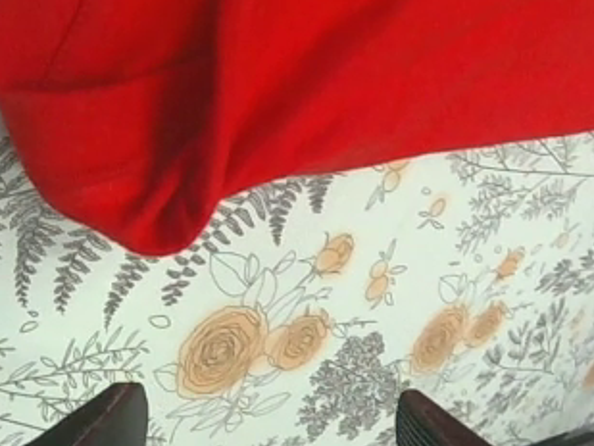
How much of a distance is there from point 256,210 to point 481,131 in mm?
100

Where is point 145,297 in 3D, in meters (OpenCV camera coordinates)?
(-0.048, 0.023, 0.235)

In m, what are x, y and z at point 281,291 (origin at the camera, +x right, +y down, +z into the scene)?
(-0.006, 0.025, 0.278)

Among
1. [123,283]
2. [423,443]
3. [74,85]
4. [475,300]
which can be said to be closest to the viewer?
[423,443]

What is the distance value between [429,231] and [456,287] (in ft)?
0.170

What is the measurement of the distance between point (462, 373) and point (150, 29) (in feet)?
0.963

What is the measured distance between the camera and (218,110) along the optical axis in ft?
0.637

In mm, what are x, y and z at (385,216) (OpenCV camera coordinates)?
(34, -2, 299)

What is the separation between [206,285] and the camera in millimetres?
251

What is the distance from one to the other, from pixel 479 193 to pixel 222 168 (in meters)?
0.174

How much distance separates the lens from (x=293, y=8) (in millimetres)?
209

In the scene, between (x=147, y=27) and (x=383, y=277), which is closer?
(x=147, y=27)

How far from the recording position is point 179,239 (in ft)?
0.638

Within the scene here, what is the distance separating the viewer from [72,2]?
17.3 cm

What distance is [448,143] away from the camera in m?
0.286

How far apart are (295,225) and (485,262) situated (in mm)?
141

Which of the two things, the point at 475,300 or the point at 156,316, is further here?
the point at 475,300

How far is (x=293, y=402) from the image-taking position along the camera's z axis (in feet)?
1.046

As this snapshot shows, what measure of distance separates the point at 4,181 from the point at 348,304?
0.162 meters

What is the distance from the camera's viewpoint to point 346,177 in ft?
0.897

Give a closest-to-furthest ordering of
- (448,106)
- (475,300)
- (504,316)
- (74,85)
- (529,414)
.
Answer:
(74,85) → (448,106) → (475,300) → (504,316) → (529,414)

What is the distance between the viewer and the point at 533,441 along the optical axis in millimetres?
562

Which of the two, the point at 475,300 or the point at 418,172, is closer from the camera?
the point at 418,172
